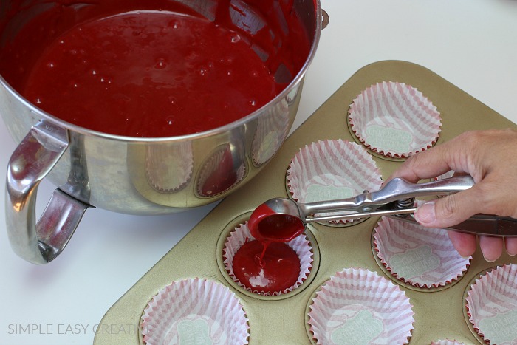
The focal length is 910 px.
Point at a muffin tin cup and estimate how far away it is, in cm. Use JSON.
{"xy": [239, 238], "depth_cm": 61.9}
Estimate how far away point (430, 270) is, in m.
0.63
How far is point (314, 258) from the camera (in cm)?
61.3
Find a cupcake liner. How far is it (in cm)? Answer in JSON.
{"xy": [394, 120], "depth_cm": 70.7}
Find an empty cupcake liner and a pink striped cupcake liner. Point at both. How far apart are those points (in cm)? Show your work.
Empty cupcake liner: pixel (331, 172), depth ≈ 67.5 cm
Pink striped cupcake liner: pixel (418, 253), depth ≈ 64.2 cm
Gap across the image ≈ 8.2 cm
Depth gap = 67.5 - 64.2 = 3.3 cm
Distance = √(gap across the image² + depth gap²) = √(8.2² + 3.3²) = 8.8 cm
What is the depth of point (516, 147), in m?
0.57
